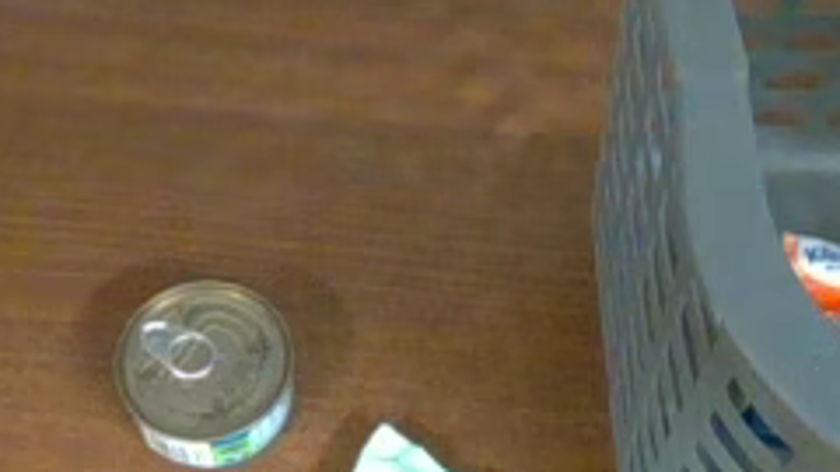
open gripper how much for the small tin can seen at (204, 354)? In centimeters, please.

roughly 7.4 cm

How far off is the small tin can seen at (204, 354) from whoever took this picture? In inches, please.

roughly 19.1 in

